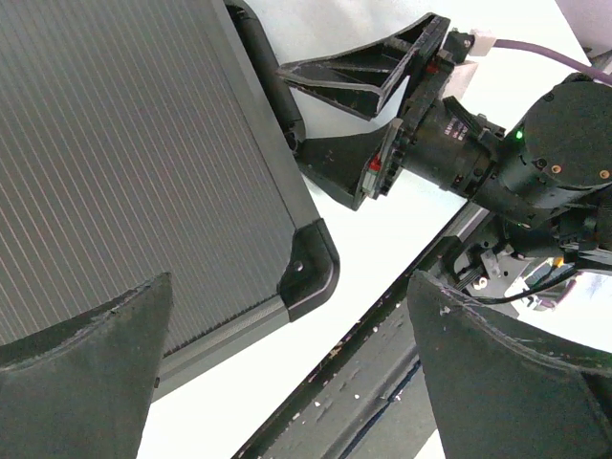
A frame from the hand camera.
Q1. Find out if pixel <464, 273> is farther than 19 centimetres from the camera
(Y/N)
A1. Y.

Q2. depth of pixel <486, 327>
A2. 9.2 centimetres.

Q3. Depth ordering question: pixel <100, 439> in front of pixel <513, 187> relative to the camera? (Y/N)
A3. Y.

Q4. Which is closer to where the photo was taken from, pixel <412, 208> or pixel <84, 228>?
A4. Pixel <84, 228> is in front.

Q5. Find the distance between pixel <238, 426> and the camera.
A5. The depth is 32.7 centimetres.

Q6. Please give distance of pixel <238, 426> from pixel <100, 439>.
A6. The distance is about 26.0 centimetres.

